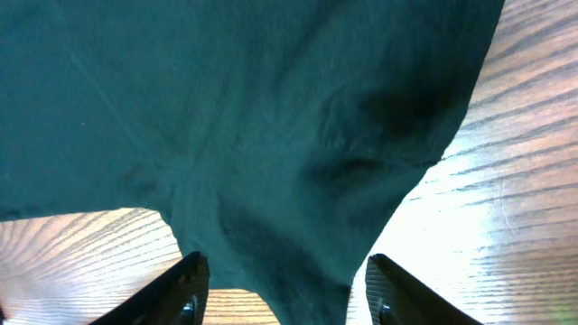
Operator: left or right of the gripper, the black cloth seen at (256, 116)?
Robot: I'd say left.
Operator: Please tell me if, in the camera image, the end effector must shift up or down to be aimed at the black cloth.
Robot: Up, as the camera sees it.
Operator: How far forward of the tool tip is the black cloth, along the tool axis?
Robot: 84 mm along the approach axis.
